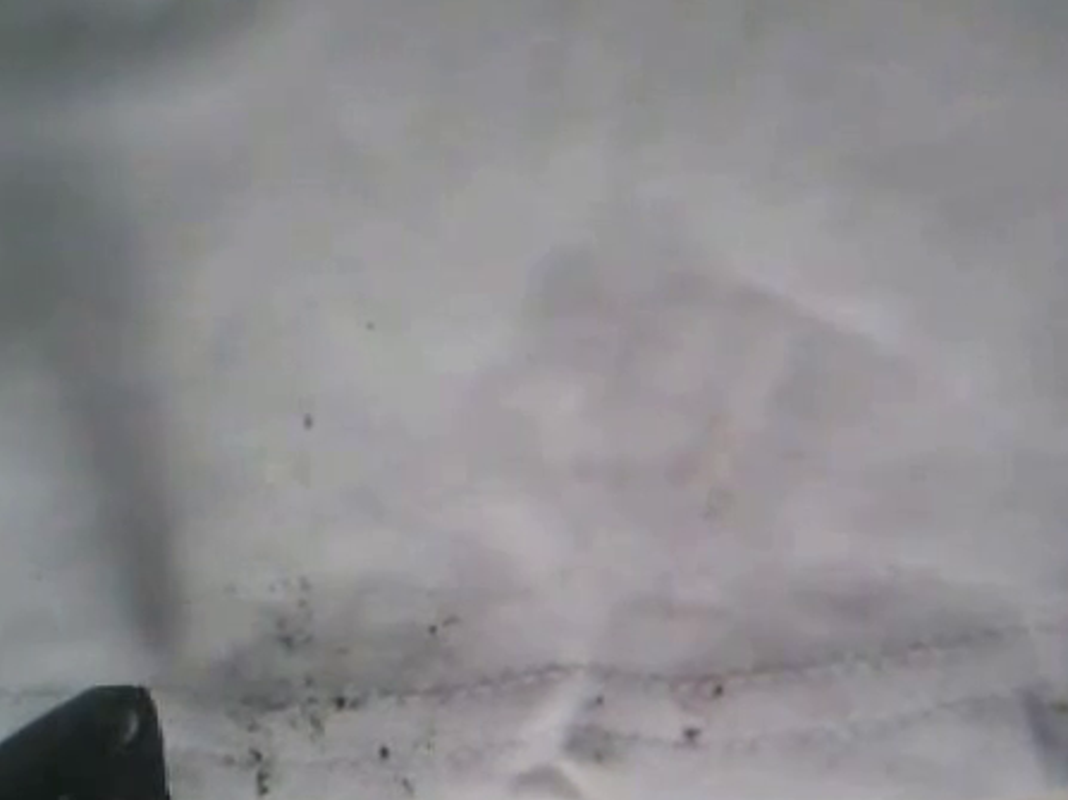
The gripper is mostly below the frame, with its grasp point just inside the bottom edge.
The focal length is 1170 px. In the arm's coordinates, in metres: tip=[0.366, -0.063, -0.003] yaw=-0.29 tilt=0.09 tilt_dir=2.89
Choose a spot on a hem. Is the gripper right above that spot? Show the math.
Hem: pixel (631, 729)
Where the gripper would land: (648, 723)
Error right in the picture ≈ -0.002 m
Error up in the picture ≈ -0.001 m
Picture right, in the arm's axes = (cos(yaw), sin(yaw)) = (cos(-0.29), sin(-0.29)) = (0.958, -0.286)
Picture up, in the arm's axes = (-sin(yaw), cos(yaw)) = (0.286, 0.958)
Move = error right × picture right + error up × picture up = -0.002 × (0.958, -0.286) + (-0.001) × (0.286, 0.958) = (-0.002, 0.000) m
Goal = tip + move = (0.366, -0.063) + (-0.002, 0.000) = (0.364, -0.063) m
Distance to move = √((-0.002)² + 0.000²) = 0.002 m
Lined up (within 0.02 m)? 0.002 < 0.02, so yes
